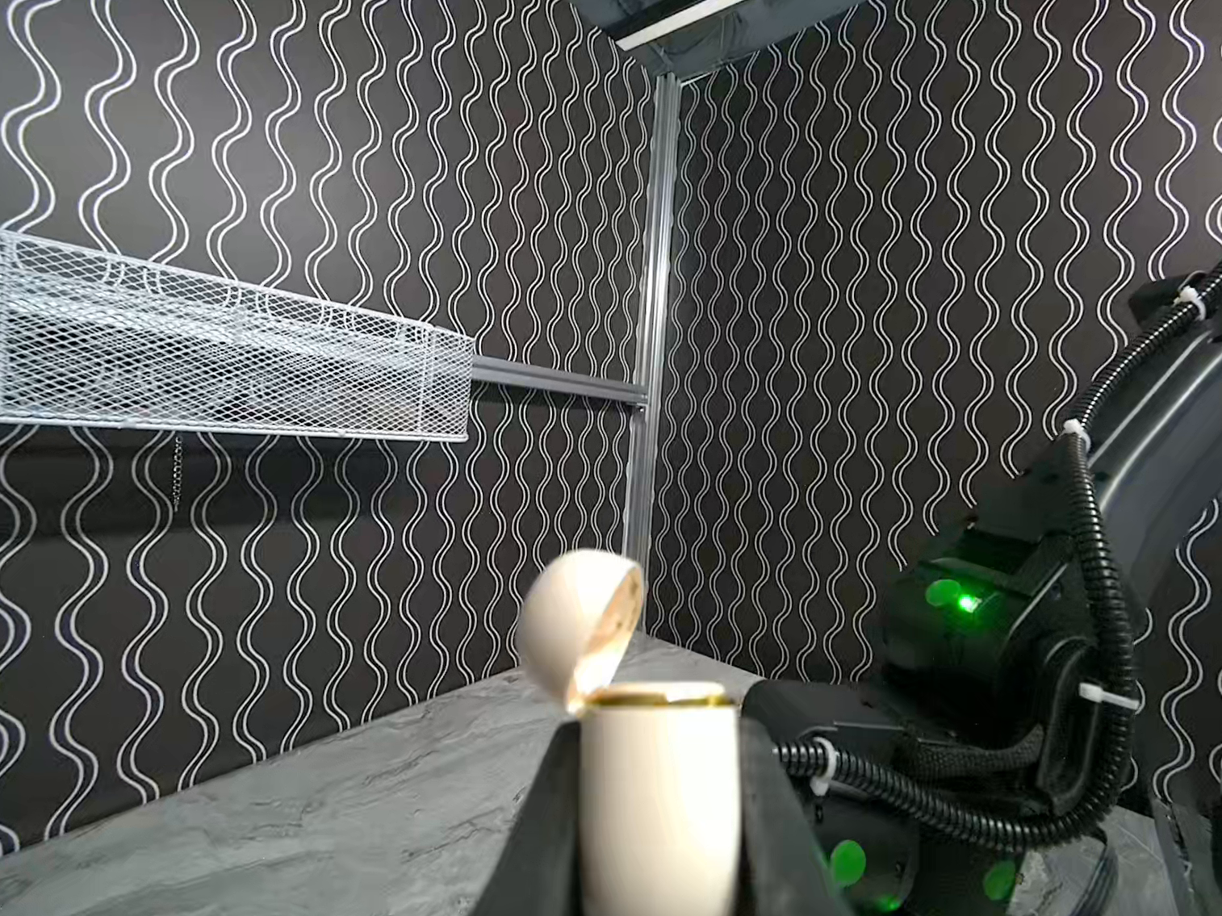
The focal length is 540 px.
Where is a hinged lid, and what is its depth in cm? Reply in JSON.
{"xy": [576, 621], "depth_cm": 8.4}
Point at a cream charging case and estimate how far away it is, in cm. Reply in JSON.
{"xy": [661, 822], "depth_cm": 6.3}
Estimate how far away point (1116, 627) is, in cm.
19.5
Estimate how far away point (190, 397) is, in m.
0.392
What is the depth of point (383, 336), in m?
0.586
